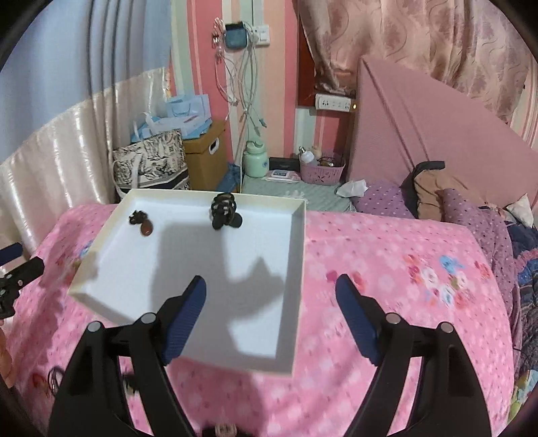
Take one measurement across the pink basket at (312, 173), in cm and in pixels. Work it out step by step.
Physical size ≈ 18.2 cm
Opposite edges: (300, 169), (343, 169)
Size in pixels = 343 - 300 = 43 px
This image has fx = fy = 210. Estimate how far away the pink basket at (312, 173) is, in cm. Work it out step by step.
Distance from the camera = focal length · physical size / size in pixels = 210 · 18.2 / 43 = 88.9 cm
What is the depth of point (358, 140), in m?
0.700
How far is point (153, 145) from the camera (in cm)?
50.6
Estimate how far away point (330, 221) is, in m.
0.317
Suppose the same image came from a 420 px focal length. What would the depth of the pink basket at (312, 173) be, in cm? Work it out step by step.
Distance from the camera = focal length · physical size / size in pixels = 420 · 18.2 / 43 = 177.8 cm
